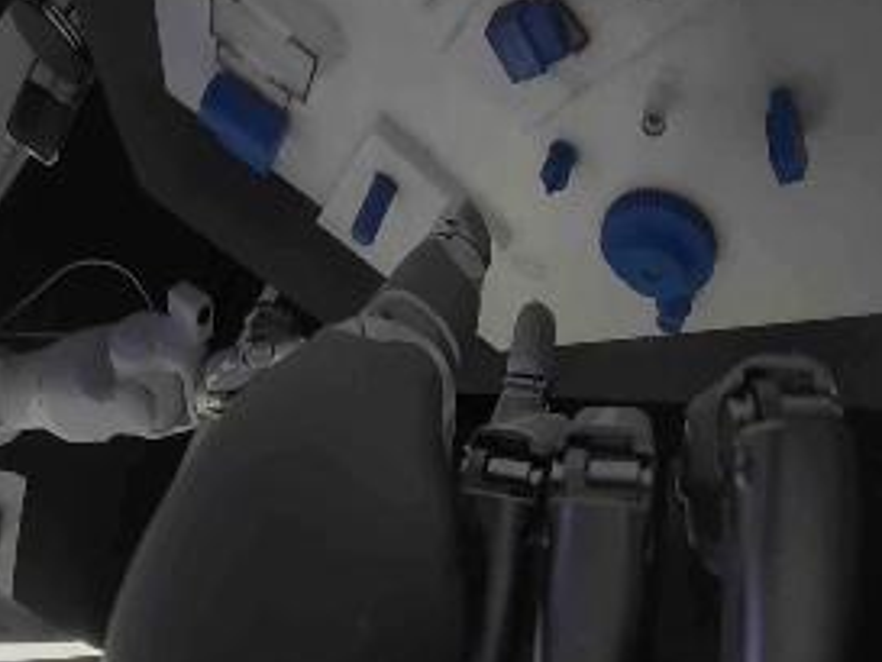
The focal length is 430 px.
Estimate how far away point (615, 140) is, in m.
0.17
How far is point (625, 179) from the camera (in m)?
0.19
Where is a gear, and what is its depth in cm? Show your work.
Location: (654, 250)
Opposite edges: (622, 195), (698, 291)
Span in pixels = √((698 − 622)² + (291 − 195)²) = 122 px
True span ≈ 5.7 cm
Depth = focal length × true span ÷ span in pixels = 430 × 5.7 ÷ 122 = 20.1 cm
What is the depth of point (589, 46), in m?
0.14
